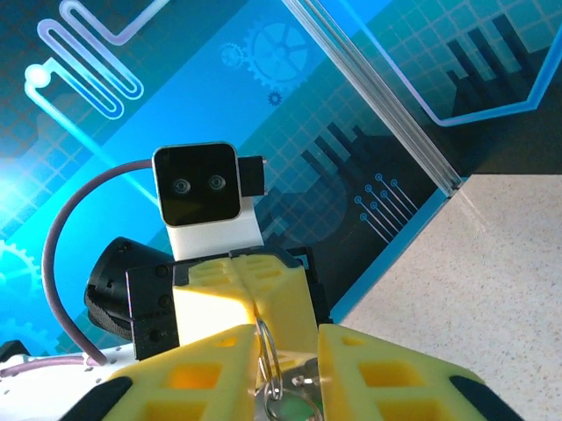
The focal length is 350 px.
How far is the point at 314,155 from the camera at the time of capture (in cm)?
76.8

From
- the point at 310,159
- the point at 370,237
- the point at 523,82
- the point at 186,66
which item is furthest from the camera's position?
the point at 370,237

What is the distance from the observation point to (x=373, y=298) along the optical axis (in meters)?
0.713

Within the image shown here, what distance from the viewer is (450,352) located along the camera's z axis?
49.4cm

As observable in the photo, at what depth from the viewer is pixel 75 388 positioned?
0.291m

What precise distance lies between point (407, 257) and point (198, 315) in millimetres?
684

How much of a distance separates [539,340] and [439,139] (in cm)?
47.4

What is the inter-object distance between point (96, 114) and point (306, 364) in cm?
69.2

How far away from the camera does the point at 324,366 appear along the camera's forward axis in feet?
0.257

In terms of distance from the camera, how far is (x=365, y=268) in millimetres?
829

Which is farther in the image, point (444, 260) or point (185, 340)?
point (444, 260)

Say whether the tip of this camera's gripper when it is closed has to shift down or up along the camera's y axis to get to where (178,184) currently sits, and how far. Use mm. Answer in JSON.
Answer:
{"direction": "up", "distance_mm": 50}

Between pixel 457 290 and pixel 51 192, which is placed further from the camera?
pixel 51 192

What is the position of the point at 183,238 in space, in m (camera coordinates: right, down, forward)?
(-0.053, 0.013, 0.184)

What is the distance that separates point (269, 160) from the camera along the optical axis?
0.746m

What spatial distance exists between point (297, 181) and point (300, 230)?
4.36 inches

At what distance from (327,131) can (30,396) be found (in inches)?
26.29

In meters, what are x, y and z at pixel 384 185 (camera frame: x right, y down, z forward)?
(0.242, -0.068, 0.816)

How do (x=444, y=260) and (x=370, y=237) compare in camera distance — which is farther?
(x=370, y=237)

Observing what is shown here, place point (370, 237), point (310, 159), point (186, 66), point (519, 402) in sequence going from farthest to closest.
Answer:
point (370, 237) → point (310, 159) → point (186, 66) → point (519, 402)

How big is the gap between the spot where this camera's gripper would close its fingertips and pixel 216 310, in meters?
0.029

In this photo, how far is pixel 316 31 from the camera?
0.722 m

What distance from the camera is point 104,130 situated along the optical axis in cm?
65.8

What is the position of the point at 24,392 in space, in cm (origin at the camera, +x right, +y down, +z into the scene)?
(-22.9, 15.9, 30.2)

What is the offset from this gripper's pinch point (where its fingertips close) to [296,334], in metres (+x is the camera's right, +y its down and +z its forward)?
(0.003, 0.005, 0.020)

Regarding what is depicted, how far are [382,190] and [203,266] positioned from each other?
2.357 ft

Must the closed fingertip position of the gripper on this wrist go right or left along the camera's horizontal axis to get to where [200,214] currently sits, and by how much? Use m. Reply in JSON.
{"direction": "left", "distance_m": 0.045}
